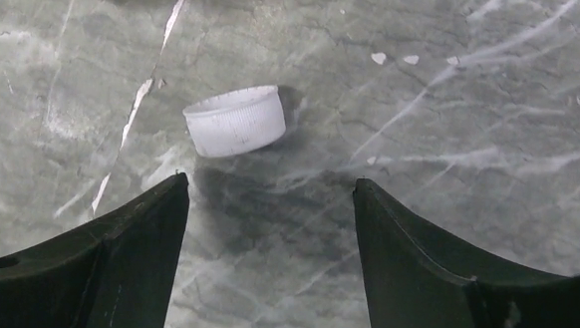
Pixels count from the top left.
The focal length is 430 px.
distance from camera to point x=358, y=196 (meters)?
about 0.142 m
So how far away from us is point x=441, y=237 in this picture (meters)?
about 0.093 m
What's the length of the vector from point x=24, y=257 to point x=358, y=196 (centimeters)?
about 9.4 cm
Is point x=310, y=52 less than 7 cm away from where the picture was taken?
nope
